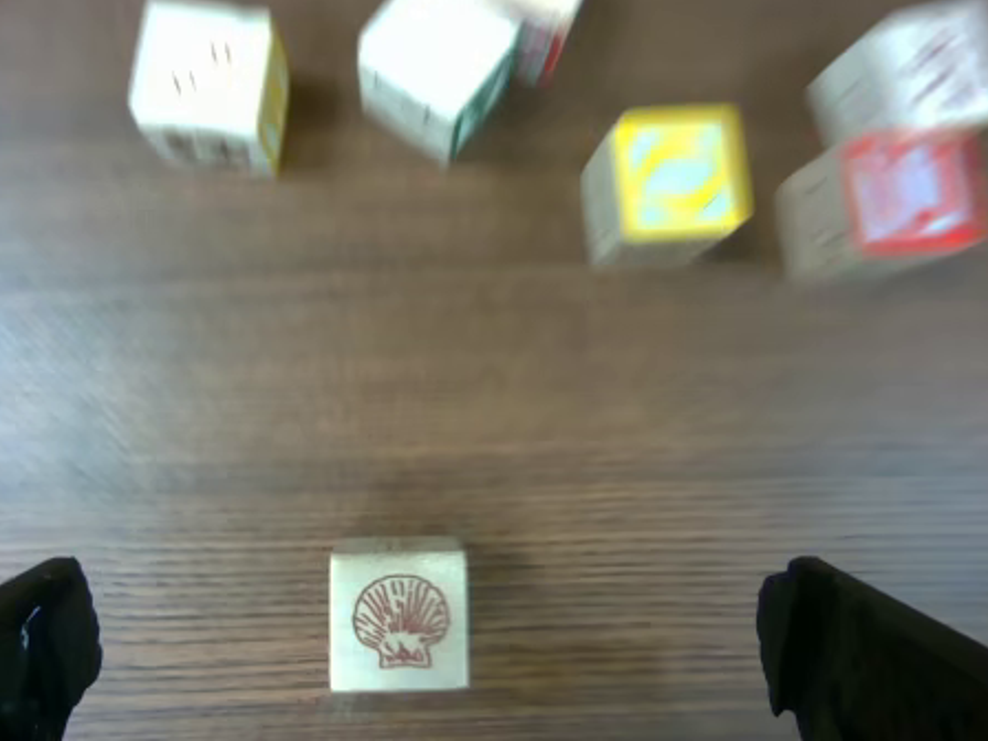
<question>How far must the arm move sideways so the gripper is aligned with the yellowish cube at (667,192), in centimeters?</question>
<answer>5.5 cm right</answer>
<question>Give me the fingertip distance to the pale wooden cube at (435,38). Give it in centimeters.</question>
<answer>13.4 cm</answer>
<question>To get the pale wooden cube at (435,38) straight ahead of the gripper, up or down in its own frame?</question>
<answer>up</answer>
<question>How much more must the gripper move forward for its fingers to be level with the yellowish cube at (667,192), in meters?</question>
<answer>0.099 m</answer>
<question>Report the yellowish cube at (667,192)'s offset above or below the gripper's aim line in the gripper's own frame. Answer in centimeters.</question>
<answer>3.0 cm up</answer>
